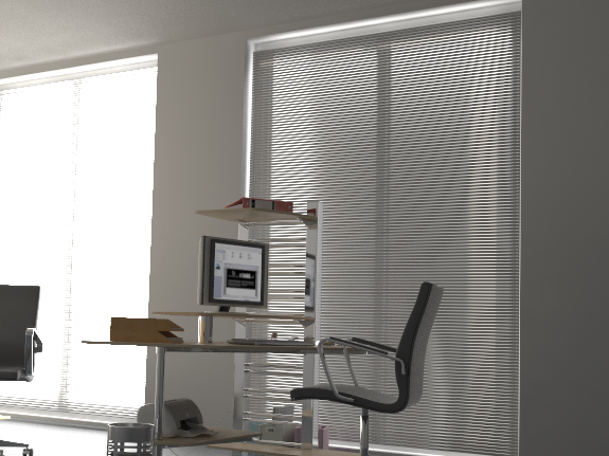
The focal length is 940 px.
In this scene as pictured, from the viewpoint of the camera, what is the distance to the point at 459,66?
6.16 m

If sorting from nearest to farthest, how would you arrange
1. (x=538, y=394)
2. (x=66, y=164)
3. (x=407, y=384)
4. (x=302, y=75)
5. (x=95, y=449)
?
(x=407, y=384)
(x=538, y=394)
(x=95, y=449)
(x=302, y=75)
(x=66, y=164)

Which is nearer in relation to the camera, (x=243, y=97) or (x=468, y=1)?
(x=468, y=1)

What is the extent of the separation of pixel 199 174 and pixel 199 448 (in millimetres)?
2010

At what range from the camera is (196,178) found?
274 inches

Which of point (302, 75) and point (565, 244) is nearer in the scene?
point (565, 244)

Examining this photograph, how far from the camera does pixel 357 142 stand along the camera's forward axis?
6.45 metres

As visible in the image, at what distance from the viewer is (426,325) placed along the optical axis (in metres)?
4.48

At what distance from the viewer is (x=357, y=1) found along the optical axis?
6.29 metres

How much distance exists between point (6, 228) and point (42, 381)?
136 centimetres

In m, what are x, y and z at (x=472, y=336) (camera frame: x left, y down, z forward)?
(-1.04, 0.68, 5.93)

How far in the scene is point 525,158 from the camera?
5.82 meters

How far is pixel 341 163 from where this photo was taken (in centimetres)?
649

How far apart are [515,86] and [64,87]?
153 inches

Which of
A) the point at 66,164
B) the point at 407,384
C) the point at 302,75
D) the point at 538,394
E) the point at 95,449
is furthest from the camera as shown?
the point at 66,164

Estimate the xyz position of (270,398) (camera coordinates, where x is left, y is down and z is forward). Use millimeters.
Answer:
(201, 1007, 5522)

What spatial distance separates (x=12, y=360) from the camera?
5.65 m

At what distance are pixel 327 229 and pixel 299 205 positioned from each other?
288 mm

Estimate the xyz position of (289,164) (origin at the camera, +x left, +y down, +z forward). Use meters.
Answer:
(0.11, -0.45, 6.68)

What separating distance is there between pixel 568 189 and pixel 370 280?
1392 millimetres

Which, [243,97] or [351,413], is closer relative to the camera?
[351,413]

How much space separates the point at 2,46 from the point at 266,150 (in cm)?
235

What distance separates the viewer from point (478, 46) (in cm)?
612
